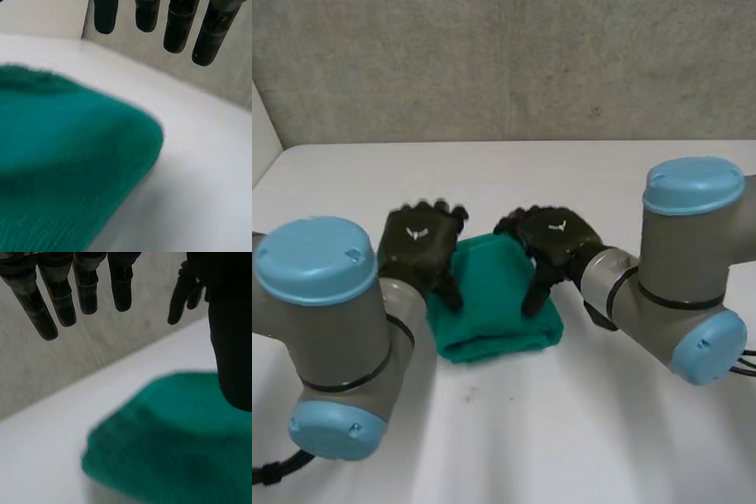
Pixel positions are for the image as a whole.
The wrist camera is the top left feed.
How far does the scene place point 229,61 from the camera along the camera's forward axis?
60.8 cm

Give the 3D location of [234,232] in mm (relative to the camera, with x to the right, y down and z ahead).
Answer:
(91, 90, 229)

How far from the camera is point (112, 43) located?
31.90 inches

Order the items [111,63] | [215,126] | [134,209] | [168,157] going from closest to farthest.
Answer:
[134,209] → [168,157] → [215,126] → [111,63]

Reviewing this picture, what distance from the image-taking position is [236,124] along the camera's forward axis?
1.623ft

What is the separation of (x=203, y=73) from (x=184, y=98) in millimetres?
128

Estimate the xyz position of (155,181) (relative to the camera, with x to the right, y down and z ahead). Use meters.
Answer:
(0.028, 0.055, 0.258)

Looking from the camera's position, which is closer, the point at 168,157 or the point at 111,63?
the point at 168,157

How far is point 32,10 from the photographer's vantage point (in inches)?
26.99

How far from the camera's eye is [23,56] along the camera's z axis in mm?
527

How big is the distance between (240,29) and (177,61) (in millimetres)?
161

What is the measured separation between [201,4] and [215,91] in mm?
210

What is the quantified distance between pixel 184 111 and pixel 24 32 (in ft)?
1.66

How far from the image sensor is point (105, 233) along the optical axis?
186 millimetres

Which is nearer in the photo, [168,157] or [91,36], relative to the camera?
[168,157]

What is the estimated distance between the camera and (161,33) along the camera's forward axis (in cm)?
70.0

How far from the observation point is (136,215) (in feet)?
0.69

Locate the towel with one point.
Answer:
[34,183]
